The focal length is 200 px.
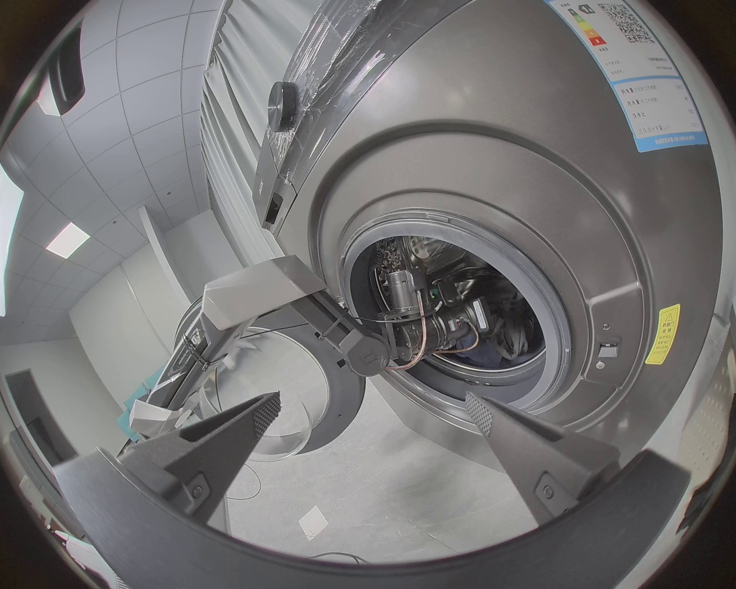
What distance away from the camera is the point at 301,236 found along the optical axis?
32.1 centimetres

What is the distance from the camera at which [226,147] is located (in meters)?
1.098

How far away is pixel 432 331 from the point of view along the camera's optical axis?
25.4cm

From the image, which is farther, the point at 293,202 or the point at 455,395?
the point at 455,395

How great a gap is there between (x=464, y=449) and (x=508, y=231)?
0.516 m

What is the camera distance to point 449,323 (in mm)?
264

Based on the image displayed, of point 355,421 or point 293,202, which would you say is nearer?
point 293,202

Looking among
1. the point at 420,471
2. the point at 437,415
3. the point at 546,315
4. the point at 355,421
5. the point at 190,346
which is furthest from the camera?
the point at 355,421

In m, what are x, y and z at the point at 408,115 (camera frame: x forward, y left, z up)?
(0.108, -0.027, 0.123)

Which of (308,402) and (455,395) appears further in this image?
(308,402)

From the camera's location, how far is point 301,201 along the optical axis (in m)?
0.254

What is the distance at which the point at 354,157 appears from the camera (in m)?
0.163

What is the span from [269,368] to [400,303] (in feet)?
0.919

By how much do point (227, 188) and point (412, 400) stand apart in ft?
7.152

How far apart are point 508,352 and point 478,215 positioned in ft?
0.929

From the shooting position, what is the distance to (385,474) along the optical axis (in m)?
0.483

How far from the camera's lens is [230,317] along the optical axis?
0.676 feet

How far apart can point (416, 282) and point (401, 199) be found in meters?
0.117

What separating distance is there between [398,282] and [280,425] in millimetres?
432

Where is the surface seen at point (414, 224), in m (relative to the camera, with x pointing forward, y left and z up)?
(0.165, -0.040, 0.060)

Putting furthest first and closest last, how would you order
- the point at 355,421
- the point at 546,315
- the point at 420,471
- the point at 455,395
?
the point at 355,421
the point at 420,471
the point at 455,395
the point at 546,315

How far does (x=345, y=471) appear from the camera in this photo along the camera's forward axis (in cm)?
54.9

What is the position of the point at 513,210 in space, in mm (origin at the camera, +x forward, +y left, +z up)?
(110, -97, 56)
